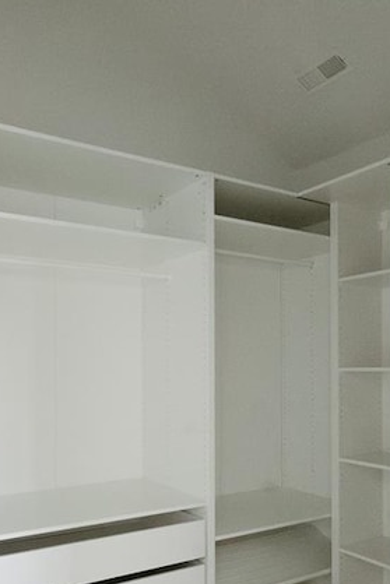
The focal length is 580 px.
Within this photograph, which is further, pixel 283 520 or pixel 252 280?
pixel 252 280

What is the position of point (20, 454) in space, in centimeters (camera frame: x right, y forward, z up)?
(-76, 242, -71)

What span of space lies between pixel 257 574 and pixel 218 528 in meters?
0.39

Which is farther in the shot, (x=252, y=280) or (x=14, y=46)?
(x=252, y=280)

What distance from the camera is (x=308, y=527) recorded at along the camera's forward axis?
3.08 m

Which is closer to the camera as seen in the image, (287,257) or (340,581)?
(340,581)

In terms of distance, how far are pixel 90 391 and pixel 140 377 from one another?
284 mm

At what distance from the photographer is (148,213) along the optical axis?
111 inches

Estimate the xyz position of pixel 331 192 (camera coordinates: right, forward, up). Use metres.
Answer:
(0.62, 2.81, 0.44)

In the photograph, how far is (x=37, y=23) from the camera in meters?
2.47

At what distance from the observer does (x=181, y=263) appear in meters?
2.63

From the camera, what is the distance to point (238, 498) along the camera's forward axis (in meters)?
2.96

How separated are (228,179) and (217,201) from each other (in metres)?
0.33

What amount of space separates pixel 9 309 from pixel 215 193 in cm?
105

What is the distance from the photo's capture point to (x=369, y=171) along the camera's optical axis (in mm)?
2557

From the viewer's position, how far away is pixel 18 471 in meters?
2.40

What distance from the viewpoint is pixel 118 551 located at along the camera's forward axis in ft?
6.91

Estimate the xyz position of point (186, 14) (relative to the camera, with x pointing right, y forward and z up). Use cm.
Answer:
(-5, 256, 112)

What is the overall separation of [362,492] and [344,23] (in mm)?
2070

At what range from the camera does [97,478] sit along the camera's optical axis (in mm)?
2628

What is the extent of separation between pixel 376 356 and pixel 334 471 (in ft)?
2.09
